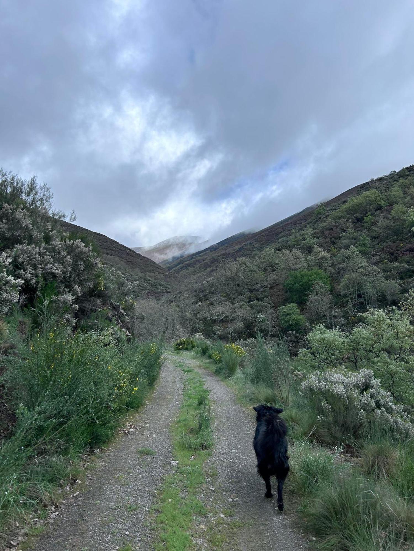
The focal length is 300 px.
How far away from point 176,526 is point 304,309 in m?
28.7

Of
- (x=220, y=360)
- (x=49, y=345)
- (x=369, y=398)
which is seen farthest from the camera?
(x=220, y=360)

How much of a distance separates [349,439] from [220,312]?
2836cm

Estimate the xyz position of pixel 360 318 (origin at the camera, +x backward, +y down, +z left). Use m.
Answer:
(-23.92, 3.42, -12.13)

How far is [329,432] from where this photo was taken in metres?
4.74

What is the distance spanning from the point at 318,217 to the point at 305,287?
31424 mm

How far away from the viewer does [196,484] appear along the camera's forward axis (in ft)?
12.2

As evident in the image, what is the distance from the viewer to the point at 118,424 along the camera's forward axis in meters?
5.34

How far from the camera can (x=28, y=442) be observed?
340 cm

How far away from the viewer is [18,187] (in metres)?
9.34

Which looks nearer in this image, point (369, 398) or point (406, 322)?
point (369, 398)

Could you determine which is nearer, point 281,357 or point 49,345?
point 49,345

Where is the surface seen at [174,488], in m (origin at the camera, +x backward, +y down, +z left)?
(-3.58, 2.52, 0.39)

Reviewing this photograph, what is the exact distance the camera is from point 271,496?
3.46 meters

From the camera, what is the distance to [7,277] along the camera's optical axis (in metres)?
5.78

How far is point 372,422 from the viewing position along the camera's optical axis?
14.7 feet

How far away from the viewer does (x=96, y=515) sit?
3021 mm

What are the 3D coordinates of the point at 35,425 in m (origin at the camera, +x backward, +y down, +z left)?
(-3.18, 1.58, 1.80)

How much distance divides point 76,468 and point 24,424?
1184mm

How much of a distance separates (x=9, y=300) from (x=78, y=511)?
413 centimetres

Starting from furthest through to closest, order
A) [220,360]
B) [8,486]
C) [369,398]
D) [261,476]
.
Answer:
[220,360], [369,398], [261,476], [8,486]

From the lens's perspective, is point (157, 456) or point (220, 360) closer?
point (157, 456)

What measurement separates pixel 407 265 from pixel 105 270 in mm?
28156
